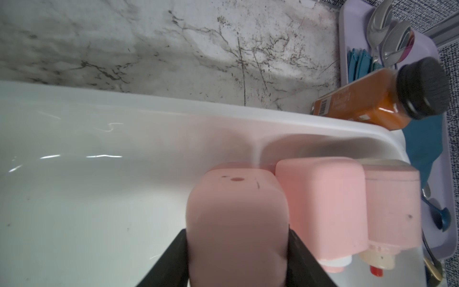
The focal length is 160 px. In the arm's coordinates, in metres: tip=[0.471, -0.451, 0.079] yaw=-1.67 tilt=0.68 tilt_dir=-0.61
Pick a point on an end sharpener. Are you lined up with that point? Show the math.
End sharpener: pixel (236, 211)
Spot straight below the gripper: (234, 236)
Offset right in the picture ≈ -0.009 m
Offset up in the picture ≈ 0.021 m
Picture right, in the arm's axes = (cos(yaw), sin(yaw)) = (cos(-1.67), sin(-1.67)) = (-0.099, -0.995)
Picture up, in the arm's axes = (-sin(yaw), cos(yaw)) = (0.995, -0.099)
Move = offset right × picture right + offset up × picture up = -0.009 × (-0.099, -0.995) + 0.021 × (0.995, -0.099) = (0.022, 0.007) m
Goal = tip + move = (0.471, -0.451) + (0.022, 0.007) = (0.493, -0.444) m
Distance to move = √(0.022² + 0.007²) = 0.023 m
Lined up (within 0.02 m)? 0.023 ≥ 0.02, so no
